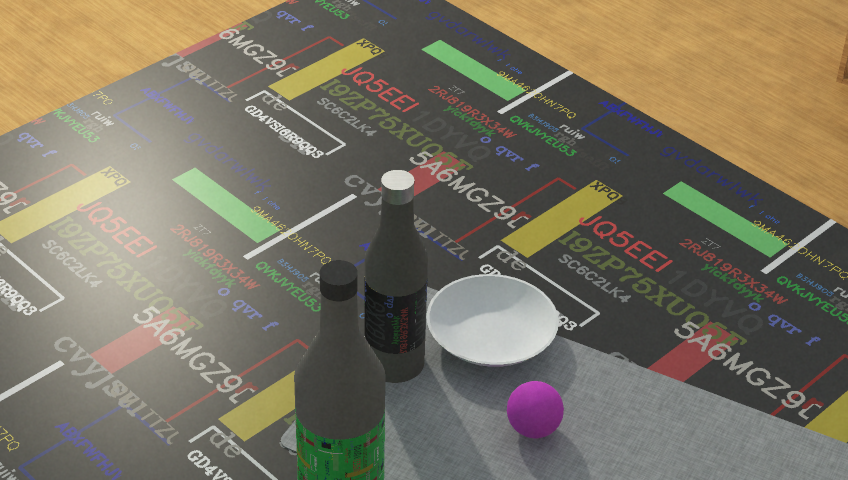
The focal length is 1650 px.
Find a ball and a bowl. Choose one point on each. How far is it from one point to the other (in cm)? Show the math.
Ball: pixel (535, 409), depth ≈ 154.1 cm
Bowl: pixel (492, 320), depth ≈ 169.5 cm
Gap across the image ≈ 8.3 cm
Depth gap = 169.5 - 154.1 = 15.4 cm
Total distance = √(gap across the image² + depth gap²) = √(8.3² + 15.4²) = 17.5 cm
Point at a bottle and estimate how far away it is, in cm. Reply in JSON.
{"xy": [396, 283], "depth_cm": 154.3}
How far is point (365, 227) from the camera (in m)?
1.812
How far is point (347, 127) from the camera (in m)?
1.951
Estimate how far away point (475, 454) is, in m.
1.559
